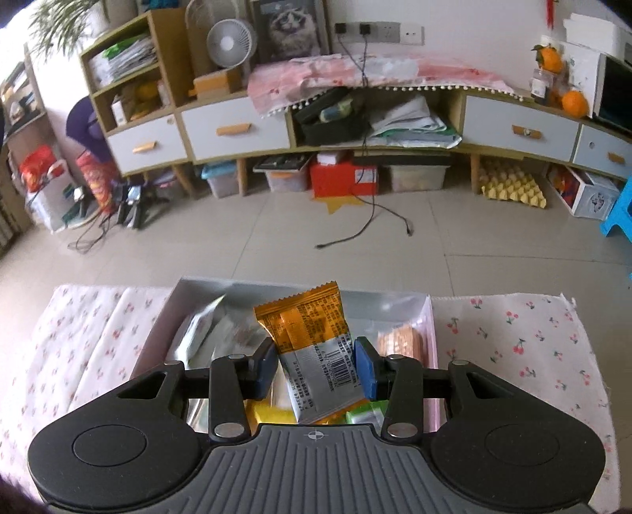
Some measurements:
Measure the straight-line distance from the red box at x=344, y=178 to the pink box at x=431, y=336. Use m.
0.806
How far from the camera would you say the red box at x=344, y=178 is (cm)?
93.8
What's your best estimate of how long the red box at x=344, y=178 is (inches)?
8.7
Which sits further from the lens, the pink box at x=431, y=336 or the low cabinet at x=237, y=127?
low cabinet
